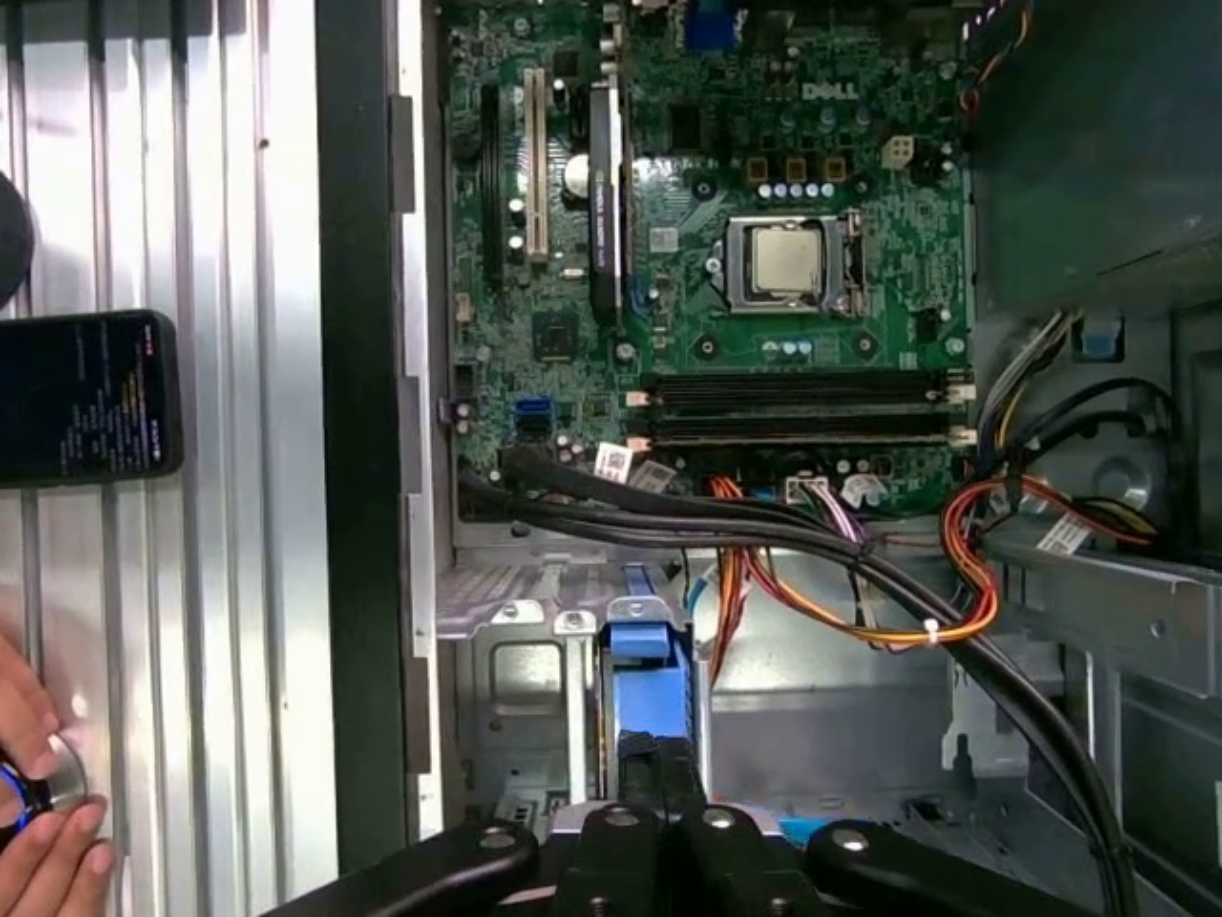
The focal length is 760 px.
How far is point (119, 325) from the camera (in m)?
0.353
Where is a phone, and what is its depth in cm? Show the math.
Position in the image: (90, 409)
Edges: (81, 316), (93, 481)
Span in pixels = sqrt((93 - 81)^2 + (481 - 316)^2) = 165 px
True span ≈ 7.9 cm
Distance = focal length * true span / span in pixels = 760 * 7.9 / 165 = 36.4 cm
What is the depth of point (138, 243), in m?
0.367
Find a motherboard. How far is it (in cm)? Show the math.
Position in the image: (711, 195)
Edges: (451, 262), (964, 255)
Span in pixels = sqrt((964 - 451)^2 + (262 - 255)^2) = 513 px
True span ≈ 24.4 cm
Distance = focal length * true span / span in pixels = 760 * 24.4 / 513 = 36.1 cm
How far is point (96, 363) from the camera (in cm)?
35.4
